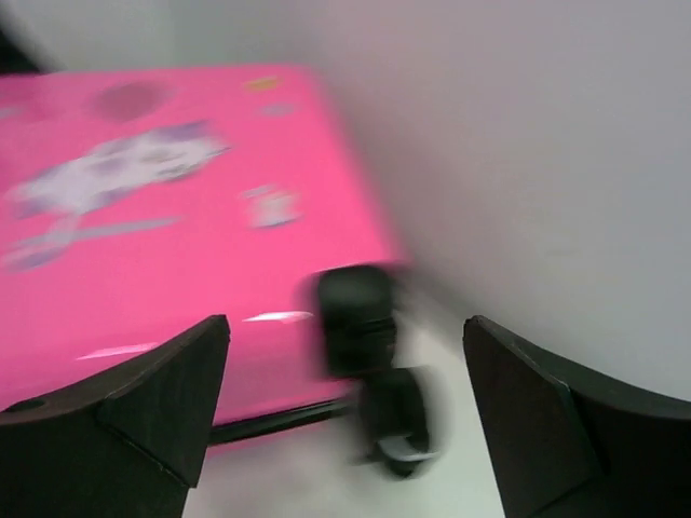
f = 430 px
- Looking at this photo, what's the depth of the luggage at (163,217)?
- Around 27.8 cm.
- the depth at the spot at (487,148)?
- Estimated at 42.7 cm.
